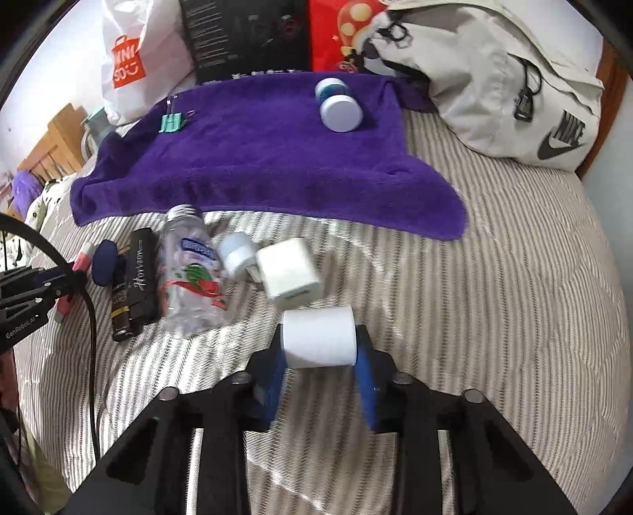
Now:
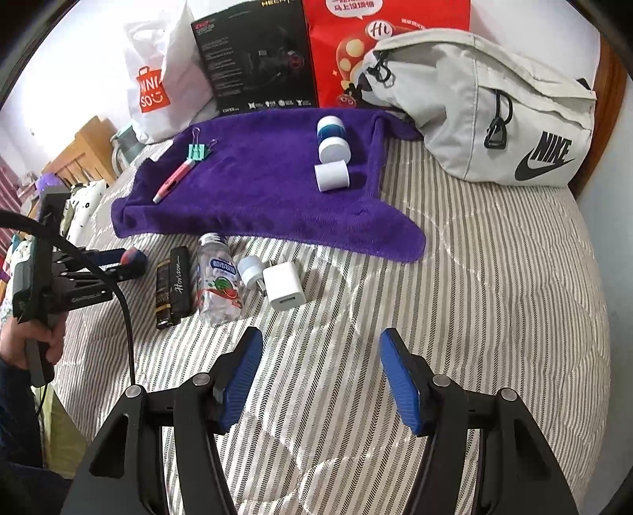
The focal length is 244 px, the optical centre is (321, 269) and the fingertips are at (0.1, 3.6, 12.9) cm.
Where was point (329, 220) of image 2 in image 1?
[353, 179]
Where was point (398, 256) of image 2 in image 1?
[436, 233]
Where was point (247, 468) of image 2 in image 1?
out of view
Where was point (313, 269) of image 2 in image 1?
[327, 251]
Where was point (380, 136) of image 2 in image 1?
[394, 98]
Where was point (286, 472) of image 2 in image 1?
out of view
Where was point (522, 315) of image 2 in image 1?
[565, 302]
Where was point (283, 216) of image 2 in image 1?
[289, 174]
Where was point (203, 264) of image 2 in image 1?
[170, 245]
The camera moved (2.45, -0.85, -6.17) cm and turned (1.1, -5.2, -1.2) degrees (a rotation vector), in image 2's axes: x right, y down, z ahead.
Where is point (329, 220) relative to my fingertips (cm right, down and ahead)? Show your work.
Same point in image 1: (353, 179)
Lens distortion: small
Corrected for the turn = (353, 179) rotated by (-1.1, 5.2, 1.2) degrees = (377, 184)
Shift in x = 377 - 329 = 48 px
Pixels from centre = 377 - 321 = 56 px
Depth = (focal length * move right - pixels from centre * move ahead) / shift = (244 * 2.45 - 56 * (-6.17)) / 48 = (597.8 - (-345.52)) / 48 = 943.32 / 48 = 19.7 cm
Right of the camera = (x - centre x) * depth / focal length = (329 - 321) * 19.7 / 244 = 0.6 cm
Down from the camera = (y - centre y) * depth / focal length = (220 - 269) * 19.7 / 244 = -4.0 cm
Offset = (right, down, depth) - fingertips = (0.6, -4.0, 19.7) - (0.1, 3.6, 12.9) = (0.5, -7.6, 6.8) cm
Would closing now pinch that exact spot? no
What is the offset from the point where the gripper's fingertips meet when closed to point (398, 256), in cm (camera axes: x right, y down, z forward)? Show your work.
Same point in image 1: (436, 233)
Lens distortion: too large to triangulate
Estimated depth ~ 20.0 cm
Right of the camera ~ 6.6 cm
Down from the camera ~ -1.0 cm
Offset = (right, down, depth) - fingertips = (6.6, -1.0, 20.0) - (0.1, 3.6, 12.9) = (6.5, -4.6, 7.1) cm
Would closing now pinch that exact spot? no
